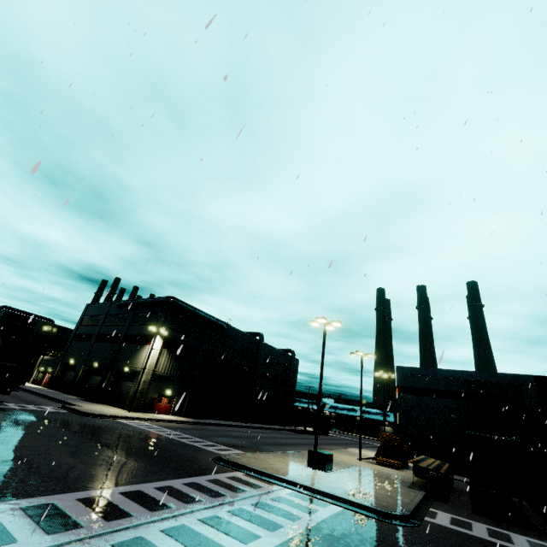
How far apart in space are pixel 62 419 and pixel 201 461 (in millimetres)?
13310

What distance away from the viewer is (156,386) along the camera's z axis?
3556cm

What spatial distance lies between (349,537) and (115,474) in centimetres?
903

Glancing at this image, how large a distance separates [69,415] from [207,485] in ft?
62.2

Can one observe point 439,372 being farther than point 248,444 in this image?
Yes

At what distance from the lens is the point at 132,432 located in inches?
829

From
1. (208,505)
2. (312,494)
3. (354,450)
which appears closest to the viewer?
(208,505)

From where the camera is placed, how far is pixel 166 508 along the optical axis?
8.72 m

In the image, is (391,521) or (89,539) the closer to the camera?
(89,539)

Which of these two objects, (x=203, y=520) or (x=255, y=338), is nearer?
(x=203, y=520)

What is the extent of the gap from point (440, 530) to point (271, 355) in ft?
159

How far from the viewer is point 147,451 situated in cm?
1570

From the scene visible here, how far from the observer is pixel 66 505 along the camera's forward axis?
771 cm

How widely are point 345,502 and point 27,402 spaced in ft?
103

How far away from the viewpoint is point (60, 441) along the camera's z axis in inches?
571

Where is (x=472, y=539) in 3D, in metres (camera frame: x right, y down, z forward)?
(7.92, 10.61, 10.90)

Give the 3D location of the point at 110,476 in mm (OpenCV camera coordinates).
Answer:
(-6339, 7903, 10648)

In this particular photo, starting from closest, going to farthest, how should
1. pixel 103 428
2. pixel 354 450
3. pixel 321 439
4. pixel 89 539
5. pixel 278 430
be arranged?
1. pixel 89 539
2. pixel 103 428
3. pixel 354 450
4. pixel 321 439
5. pixel 278 430

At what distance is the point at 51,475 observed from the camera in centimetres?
967

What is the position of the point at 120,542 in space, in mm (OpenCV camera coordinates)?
(-3589, 6323, 6434)

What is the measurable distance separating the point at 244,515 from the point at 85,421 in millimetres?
19292

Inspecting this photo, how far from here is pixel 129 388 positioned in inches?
1389

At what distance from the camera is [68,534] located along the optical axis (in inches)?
251
